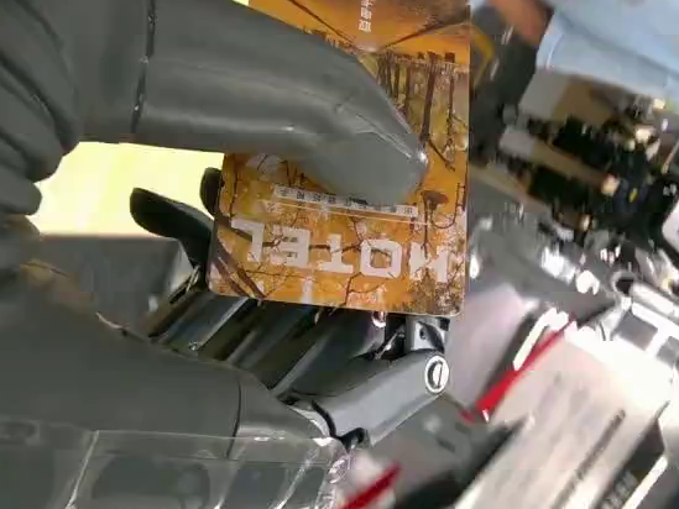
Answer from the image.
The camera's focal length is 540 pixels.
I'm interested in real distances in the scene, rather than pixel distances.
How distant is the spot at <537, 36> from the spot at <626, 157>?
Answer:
around 1253 mm
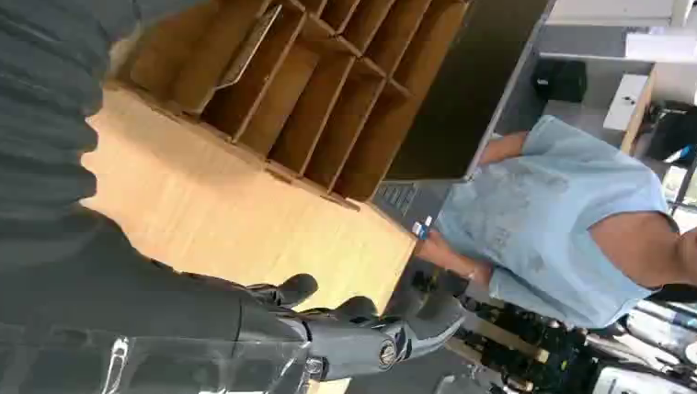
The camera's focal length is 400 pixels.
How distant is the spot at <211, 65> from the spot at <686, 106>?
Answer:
around 3177 mm
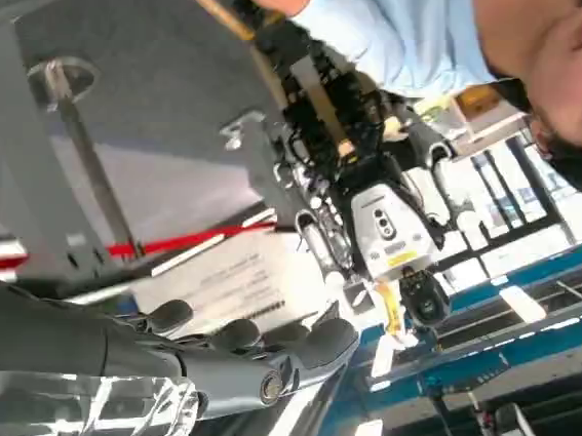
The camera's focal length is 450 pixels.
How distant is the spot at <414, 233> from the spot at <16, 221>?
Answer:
around 1369 mm
